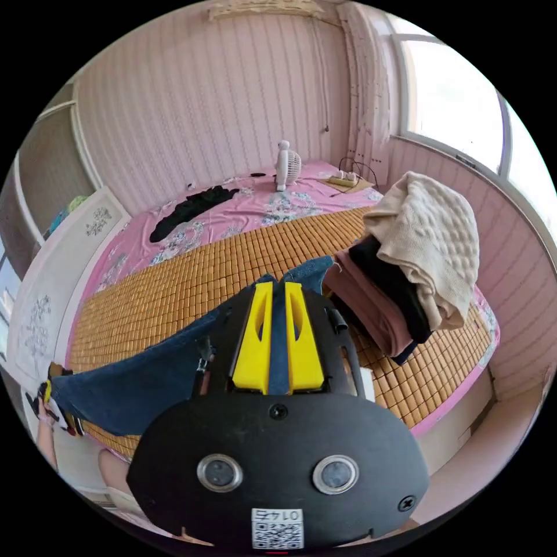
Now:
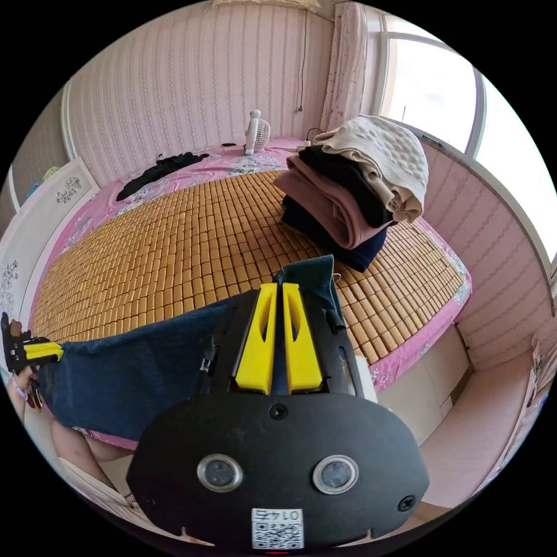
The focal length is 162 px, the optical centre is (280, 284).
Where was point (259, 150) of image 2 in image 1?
[291, 184]
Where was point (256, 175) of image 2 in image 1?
[292, 225]
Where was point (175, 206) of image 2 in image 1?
[213, 267]
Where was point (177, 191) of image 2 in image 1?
[212, 244]
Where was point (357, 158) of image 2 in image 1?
[415, 277]
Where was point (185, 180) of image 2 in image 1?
[219, 226]
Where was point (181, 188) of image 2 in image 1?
[216, 239]
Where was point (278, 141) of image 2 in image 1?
[309, 168]
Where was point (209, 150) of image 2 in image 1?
[239, 182]
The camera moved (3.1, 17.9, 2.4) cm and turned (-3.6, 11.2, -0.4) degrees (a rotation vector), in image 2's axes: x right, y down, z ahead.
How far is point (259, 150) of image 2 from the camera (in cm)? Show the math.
Match in image 1: (291, 184)
Lens distortion: too large to triangulate
Depth ≈ 83.5 cm
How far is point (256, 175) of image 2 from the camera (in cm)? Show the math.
Match in image 1: (292, 225)
Lens distortion: too large to triangulate
Depth ≈ 60.1 cm
